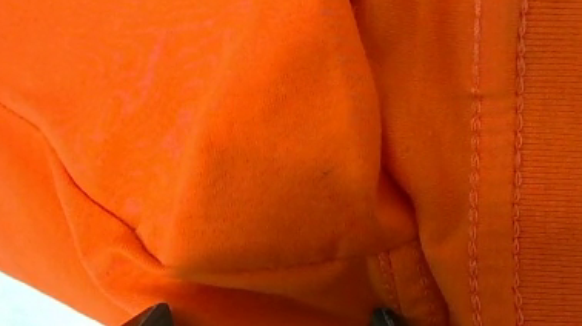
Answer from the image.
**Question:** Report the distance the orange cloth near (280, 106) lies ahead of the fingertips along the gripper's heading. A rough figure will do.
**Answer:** Approximately 2 cm.

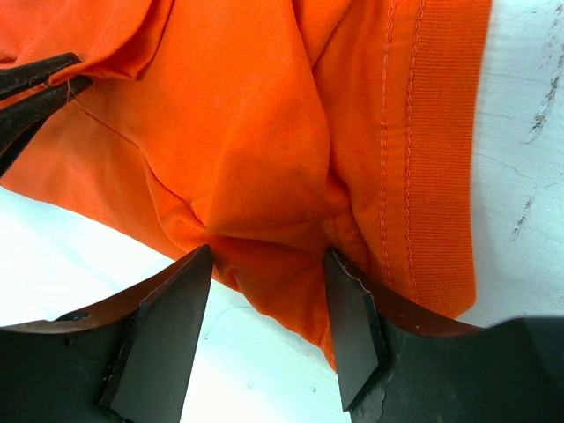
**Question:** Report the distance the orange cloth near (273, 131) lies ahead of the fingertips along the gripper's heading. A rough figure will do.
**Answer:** Approximately 2 cm.

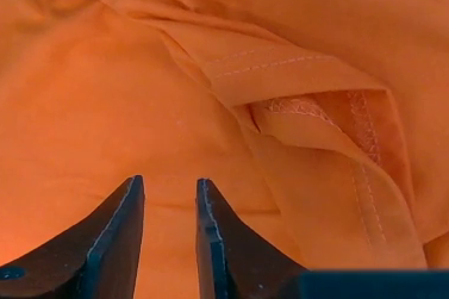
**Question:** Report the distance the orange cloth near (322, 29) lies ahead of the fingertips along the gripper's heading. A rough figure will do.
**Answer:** Approximately 7 cm.

